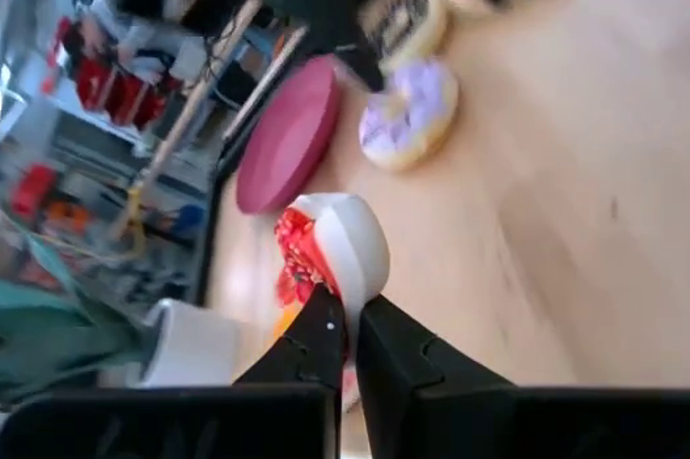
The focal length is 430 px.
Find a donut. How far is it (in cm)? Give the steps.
Position in the image: (407, 113)
Edge pixels: (368, 157), (450, 75)
Span in pixels = sqrt((450 - 368)^2 + (157 - 75)^2) = 116 px
Actual span ≈ 7.6 cm
Depth = focal length * actual span / span in pixels = 430 * 7.6 / 116 = 28.2 cm
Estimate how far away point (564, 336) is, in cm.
17.4
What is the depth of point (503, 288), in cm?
20.6
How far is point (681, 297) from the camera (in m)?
0.147
